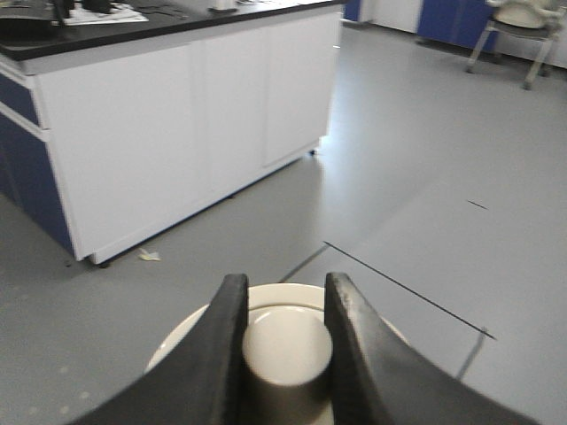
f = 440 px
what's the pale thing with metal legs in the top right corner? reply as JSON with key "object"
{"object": "chair or stool"}
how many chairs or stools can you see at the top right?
There is one, partly cut off by the edge of the image.
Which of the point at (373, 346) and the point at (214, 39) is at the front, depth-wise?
That would be the point at (373, 346).
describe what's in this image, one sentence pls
A wrist or hand-held camera looks past dark gripper fingers at a round cream-coloured object, with a grey floor and white cabinets with a dark top behind it.
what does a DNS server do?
It translates domain names into IP addresses so computers can find each other on a network.
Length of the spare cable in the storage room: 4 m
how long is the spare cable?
4 m
